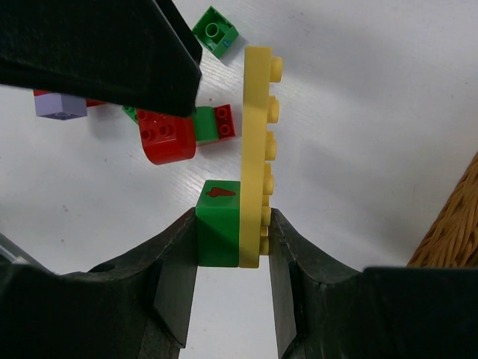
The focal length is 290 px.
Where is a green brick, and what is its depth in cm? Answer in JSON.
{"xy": [218, 224], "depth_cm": 12.9}
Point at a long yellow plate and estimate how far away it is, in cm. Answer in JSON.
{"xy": [258, 134], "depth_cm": 11.4}
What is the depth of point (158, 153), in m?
0.24
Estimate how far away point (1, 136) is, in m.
0.37
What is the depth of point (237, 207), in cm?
12.8
